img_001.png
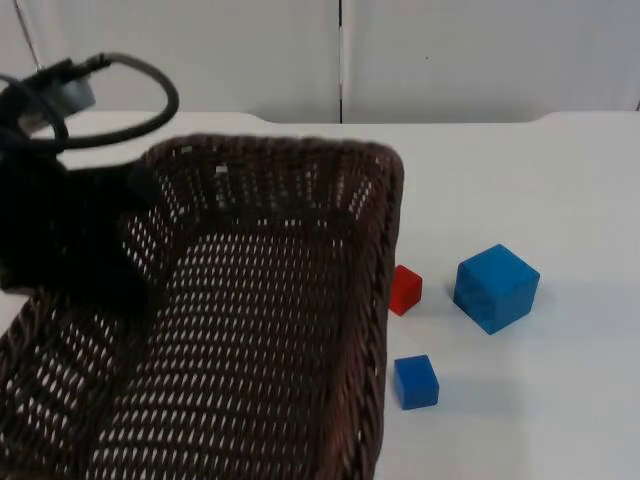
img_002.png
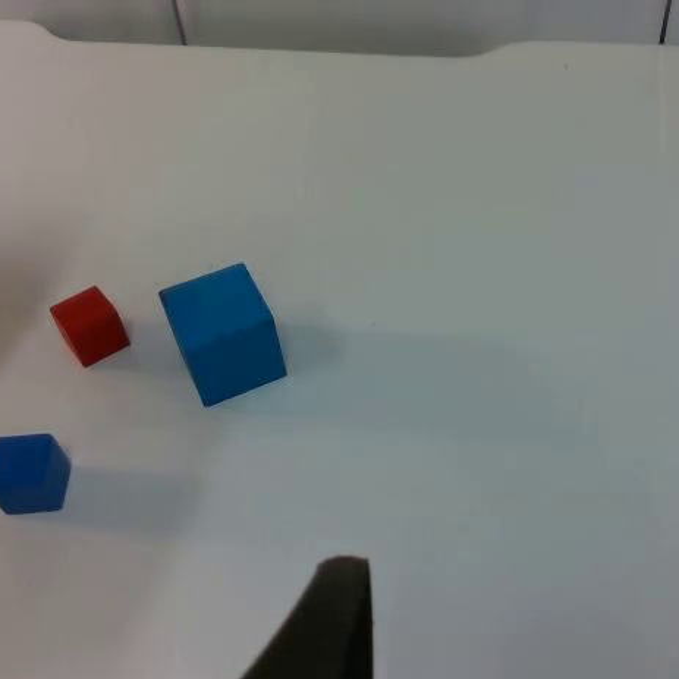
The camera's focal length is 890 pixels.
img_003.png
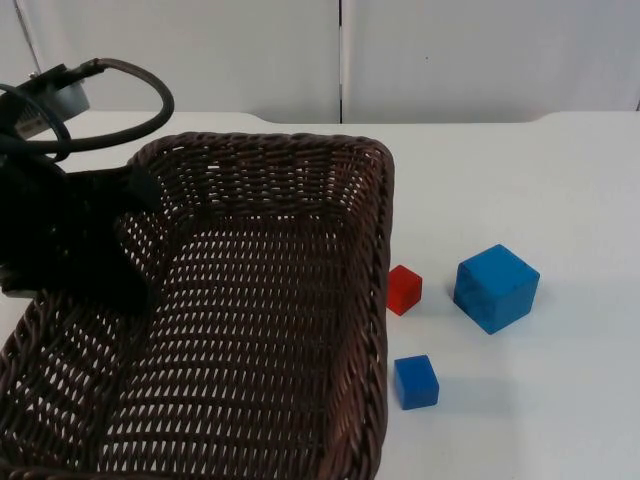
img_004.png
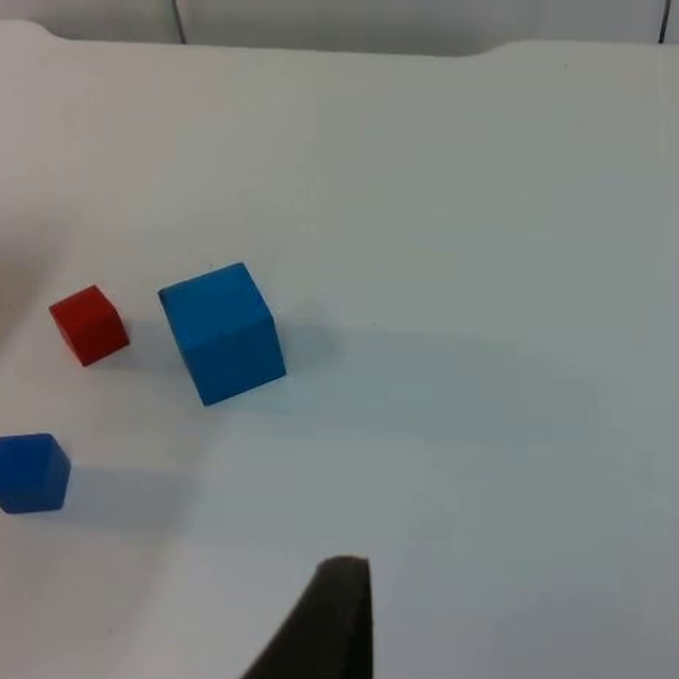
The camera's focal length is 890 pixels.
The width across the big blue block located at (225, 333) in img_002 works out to 2.0 inches.
